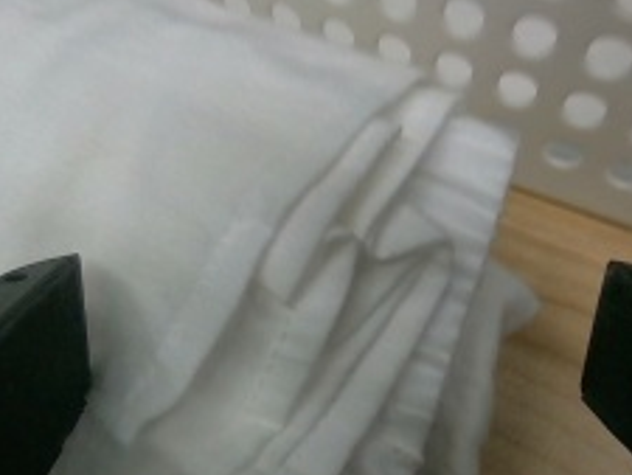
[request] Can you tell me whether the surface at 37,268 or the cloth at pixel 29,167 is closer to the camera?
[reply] the surface at 37,268
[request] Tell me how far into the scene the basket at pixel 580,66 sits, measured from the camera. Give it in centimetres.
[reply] around 13.1 cm
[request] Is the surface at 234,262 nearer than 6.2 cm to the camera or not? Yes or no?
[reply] no
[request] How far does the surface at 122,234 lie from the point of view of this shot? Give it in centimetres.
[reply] around 10.8 cm
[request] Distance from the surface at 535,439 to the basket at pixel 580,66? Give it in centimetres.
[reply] around 8.2 cm
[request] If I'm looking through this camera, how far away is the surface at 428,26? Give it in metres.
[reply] around 0.141 m
